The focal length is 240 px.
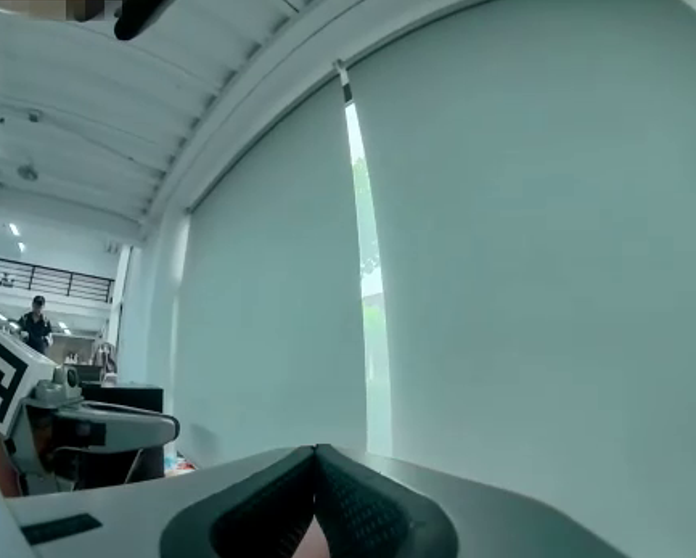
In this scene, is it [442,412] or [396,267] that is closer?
[442,412]

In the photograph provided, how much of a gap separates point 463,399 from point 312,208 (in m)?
0.86

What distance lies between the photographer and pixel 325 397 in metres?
0.70

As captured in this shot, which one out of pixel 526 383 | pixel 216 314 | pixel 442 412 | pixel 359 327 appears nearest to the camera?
pixel 526 383

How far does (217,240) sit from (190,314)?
1.901 ft

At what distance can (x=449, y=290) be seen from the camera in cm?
61.5

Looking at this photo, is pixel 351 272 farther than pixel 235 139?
No

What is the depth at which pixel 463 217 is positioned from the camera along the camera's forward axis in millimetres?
646

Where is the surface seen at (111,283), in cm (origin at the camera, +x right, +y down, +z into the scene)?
(-656.3, -16.7, 500.9)

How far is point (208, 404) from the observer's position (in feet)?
3.66

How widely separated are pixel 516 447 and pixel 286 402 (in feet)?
2.37

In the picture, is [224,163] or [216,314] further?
[224,163]

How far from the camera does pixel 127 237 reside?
235.0 centimetres

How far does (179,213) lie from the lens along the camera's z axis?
6.735 ft

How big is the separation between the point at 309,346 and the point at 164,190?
236.0cm

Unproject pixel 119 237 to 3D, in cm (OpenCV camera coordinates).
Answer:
(-276.5, -65.3, 227.2)

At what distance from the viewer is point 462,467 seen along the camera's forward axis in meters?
0.45

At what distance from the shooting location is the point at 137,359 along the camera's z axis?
64.50 inches

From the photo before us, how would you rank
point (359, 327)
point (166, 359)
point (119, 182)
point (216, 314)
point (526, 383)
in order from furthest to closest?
point (119, 182), point (166, 359), point (216, 314), point (359, 327), point (526, 383)

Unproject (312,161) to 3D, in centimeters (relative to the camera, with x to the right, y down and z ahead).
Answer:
(-15.1, -54.6, 109.3)

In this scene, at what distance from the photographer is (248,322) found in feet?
3.45

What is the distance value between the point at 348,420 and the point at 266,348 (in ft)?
1.56

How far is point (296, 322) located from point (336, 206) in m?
0.46
